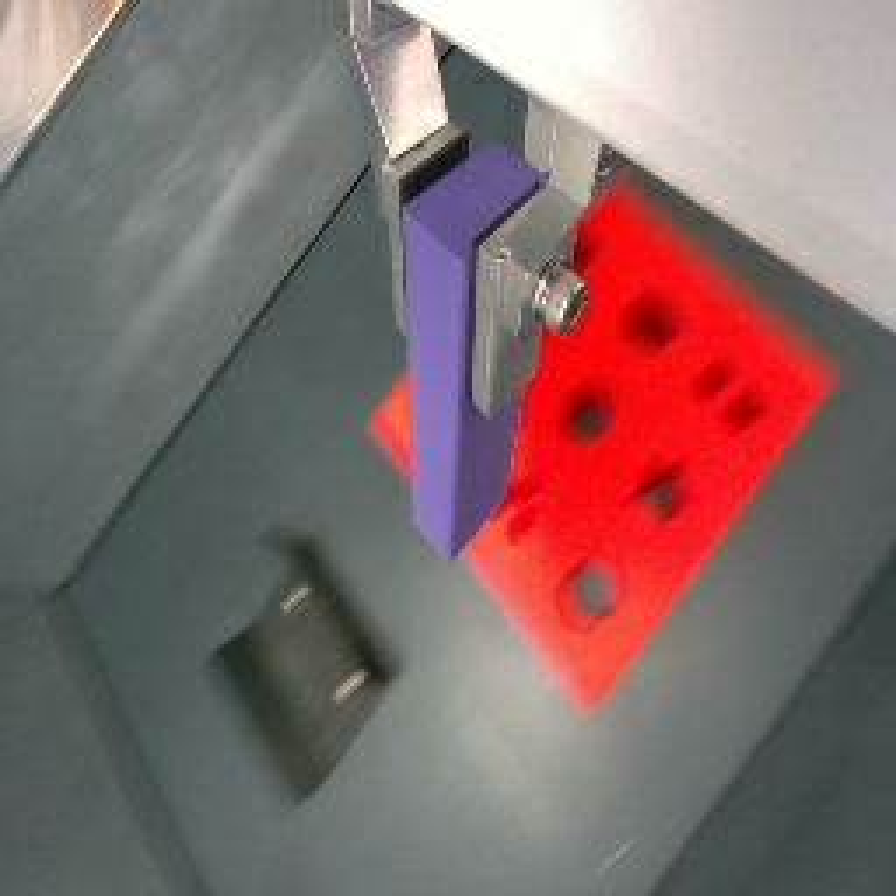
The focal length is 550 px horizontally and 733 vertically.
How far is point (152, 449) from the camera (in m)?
0.539
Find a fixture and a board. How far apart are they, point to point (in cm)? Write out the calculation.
Fixture: pixel (316, 659), depth: about 46.4 cm
Board: pixel (649, 407), depth: about 38.7 cm
Difference across the image: about 29.8 cm
Depth difference = 46.4 - 38.7 = 7.7 cm
Straight-line distance = sqrt(difference across the image^2 + depth difference^2) = sqrt(29.8^2 + 7.7^2) = 30.8 cm
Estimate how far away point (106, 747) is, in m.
0.492
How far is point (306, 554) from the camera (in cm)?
45.8
